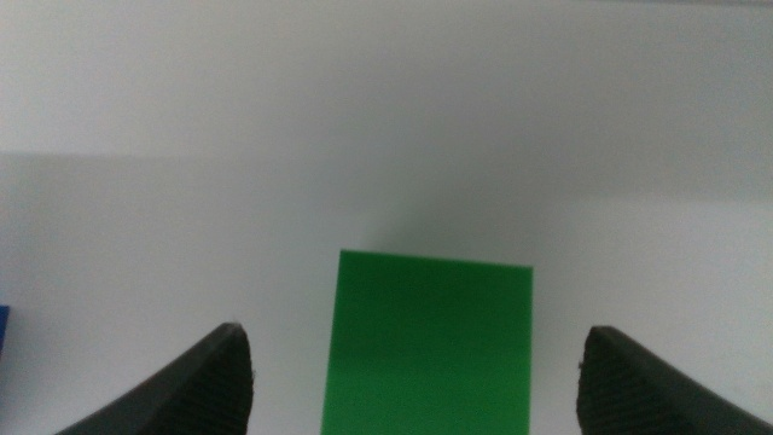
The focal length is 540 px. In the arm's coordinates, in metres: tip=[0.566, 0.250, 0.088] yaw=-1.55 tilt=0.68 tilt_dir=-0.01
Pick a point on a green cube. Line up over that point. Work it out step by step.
Green cube: pixel (430, 363)
Where the gripper would land: (407, 372)
Error right in the picture ~ 0.006 m
Error up in the picture ~ 0.003 m
Picture right, in the arm's axes = (cos(yaw), sin(yaw)) = (cos(-1.55), sin(-1.55)) = (0.021, -1.000)
Picture up, in the arm's axes = (-sin(yaw), cos(yaw)) = (1.000, 0.021)
Move = error right * picture right + error up * picture up = 0.006 * (0.021, -1.000) + 0.003 * (1.000, 0.021) = (0.003, -0.006) m
New position = tip + move = (0.566, 0.250) + (0.003, -0.006) = (0.569, 0.244) m
Distance to move = sqrt(0.003**2 + (-0.006)**2) = 0.007 m
Lined up before moving (within 0.02 m)? 0.007 < 0.02, so yes
